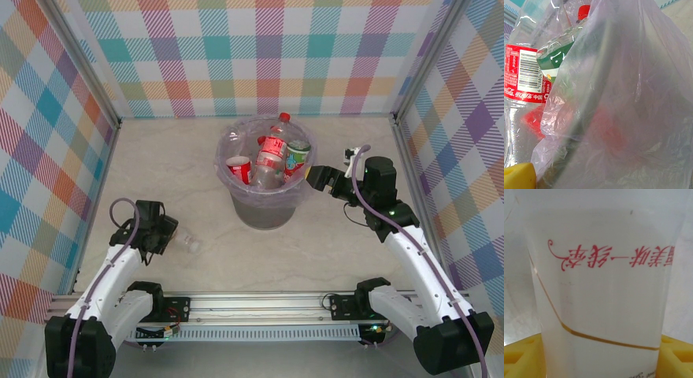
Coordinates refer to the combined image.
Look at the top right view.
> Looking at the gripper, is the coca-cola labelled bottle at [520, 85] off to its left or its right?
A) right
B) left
B
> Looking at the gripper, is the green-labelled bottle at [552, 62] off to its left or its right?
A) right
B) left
B
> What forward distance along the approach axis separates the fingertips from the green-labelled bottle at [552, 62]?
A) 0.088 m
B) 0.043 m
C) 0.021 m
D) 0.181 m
B
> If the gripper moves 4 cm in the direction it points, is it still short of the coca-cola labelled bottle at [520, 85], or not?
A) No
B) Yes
B
